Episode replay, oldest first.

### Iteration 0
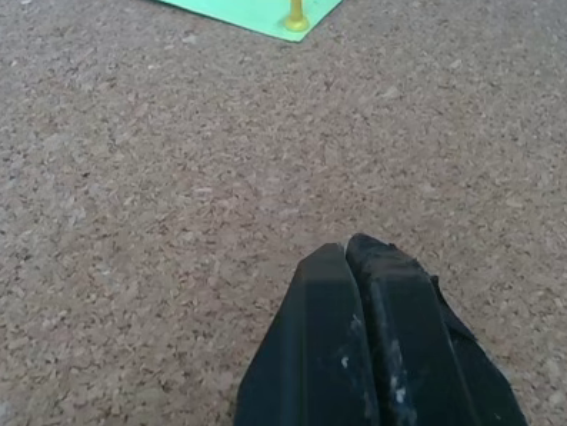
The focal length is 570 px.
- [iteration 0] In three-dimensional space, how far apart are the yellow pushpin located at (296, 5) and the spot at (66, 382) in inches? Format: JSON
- {"value_in": 4.9}

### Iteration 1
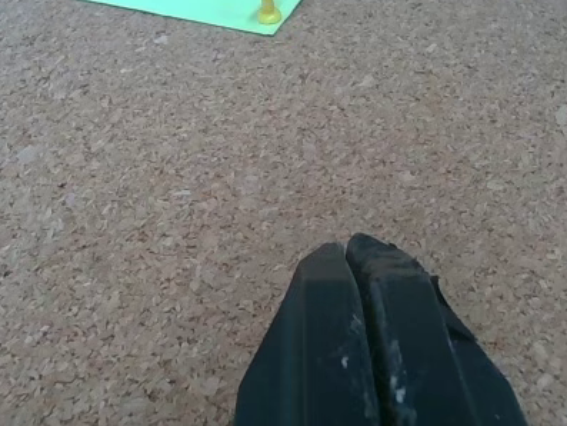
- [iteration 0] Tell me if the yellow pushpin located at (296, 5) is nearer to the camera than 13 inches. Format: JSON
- {"value": true}
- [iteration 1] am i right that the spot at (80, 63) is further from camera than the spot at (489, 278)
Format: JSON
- {"value": true}
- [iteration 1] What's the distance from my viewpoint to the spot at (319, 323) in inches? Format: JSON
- {"value_in": 2.8}
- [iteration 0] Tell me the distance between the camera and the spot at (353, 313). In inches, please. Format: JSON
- {"value_in": 2.9}
